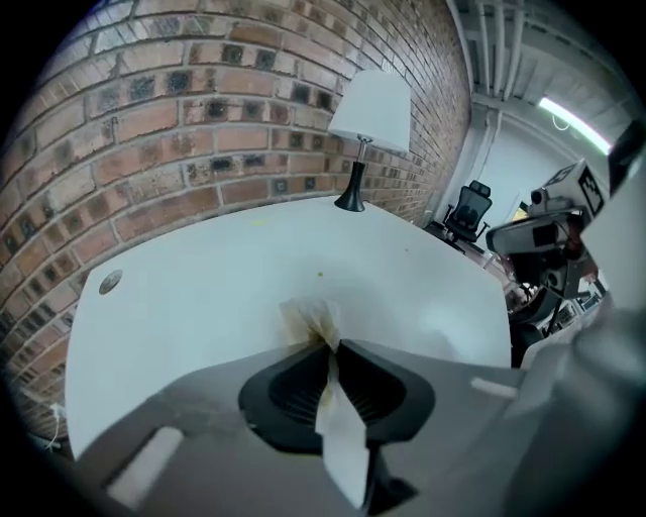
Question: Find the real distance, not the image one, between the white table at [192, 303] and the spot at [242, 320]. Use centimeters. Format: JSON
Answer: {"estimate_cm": 7.2}

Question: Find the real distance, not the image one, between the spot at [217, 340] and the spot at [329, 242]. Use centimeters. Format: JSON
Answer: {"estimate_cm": 22.6}

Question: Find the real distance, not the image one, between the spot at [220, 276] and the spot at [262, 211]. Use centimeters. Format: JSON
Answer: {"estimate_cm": 21.7}

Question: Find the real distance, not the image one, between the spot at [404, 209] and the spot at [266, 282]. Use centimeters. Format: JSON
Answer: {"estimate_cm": 128.0}

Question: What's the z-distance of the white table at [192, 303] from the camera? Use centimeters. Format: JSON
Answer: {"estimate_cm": 14.3}

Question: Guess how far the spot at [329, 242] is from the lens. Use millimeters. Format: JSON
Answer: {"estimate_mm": 281}

